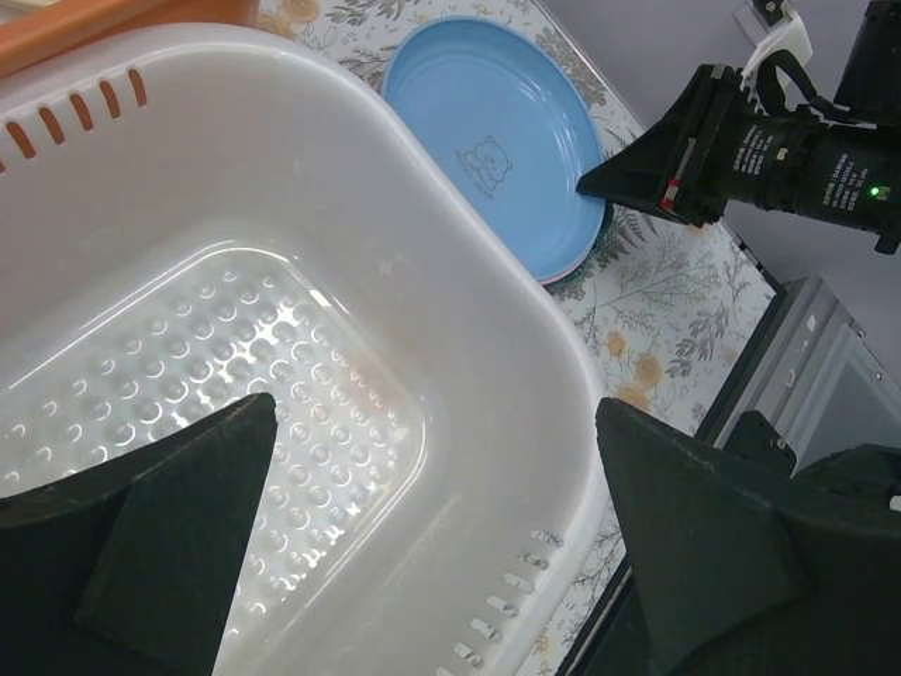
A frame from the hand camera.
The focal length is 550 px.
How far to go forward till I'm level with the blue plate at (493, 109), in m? The blue plate at (493, 109): 0.330m.
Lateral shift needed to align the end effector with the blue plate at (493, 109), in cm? It's 4.1cm to the right.
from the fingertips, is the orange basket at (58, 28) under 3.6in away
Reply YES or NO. NO
